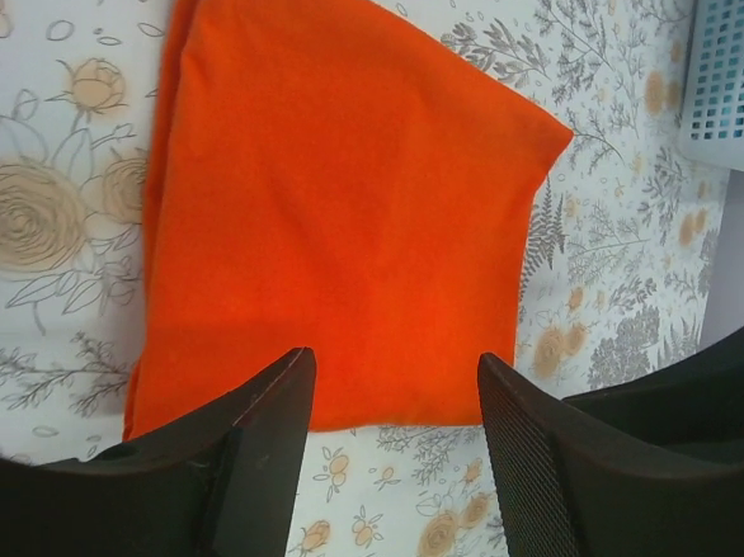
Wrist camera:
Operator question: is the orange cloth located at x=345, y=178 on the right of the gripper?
No
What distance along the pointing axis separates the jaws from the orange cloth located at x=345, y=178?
0.106 m from the fingertips.
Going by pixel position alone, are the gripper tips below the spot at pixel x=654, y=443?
No.
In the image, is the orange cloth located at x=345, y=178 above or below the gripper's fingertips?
In the image, the orange cloth located at x=345, y=178 is above the gripper's fingertips.
